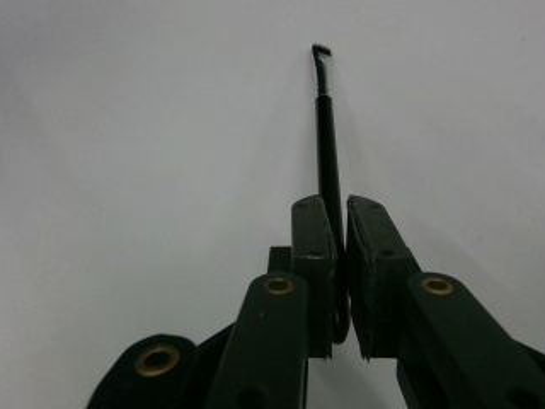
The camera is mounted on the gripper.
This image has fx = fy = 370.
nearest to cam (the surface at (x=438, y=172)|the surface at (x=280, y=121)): surface at (x=438, y=172)
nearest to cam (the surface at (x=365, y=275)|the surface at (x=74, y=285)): surface at (x=365, y=275)
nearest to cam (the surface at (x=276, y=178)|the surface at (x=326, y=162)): surface at (x=326, y=162)
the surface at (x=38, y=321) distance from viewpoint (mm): 136
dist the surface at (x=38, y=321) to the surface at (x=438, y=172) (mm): 161
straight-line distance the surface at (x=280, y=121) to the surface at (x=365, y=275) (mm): 110
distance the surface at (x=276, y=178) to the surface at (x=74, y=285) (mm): 86
